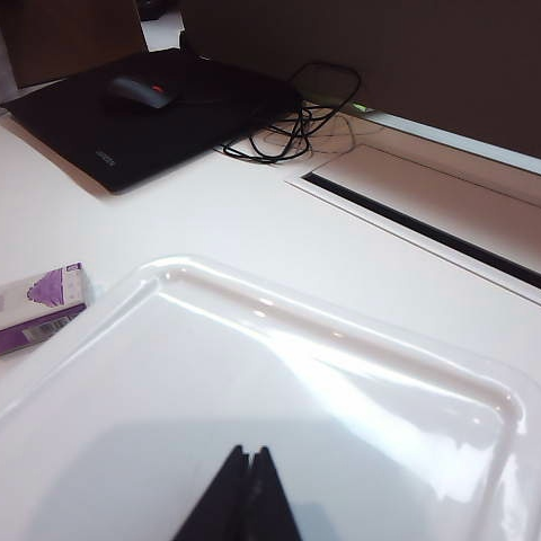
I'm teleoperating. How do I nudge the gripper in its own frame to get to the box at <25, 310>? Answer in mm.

Using the gripper's own axes, the move from the fingertips to the box at <25, 310> is 193mm left, 136mm down and 232mm forward.

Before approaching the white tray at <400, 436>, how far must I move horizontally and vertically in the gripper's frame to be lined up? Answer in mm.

The alignment correction needed for the white tray at <400, 436> in the gripper's own frame is 62mm right and 150mm down.

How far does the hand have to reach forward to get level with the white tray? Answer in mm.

Measured along the approach axis, the fingertips are short of the white tray by 136mm.

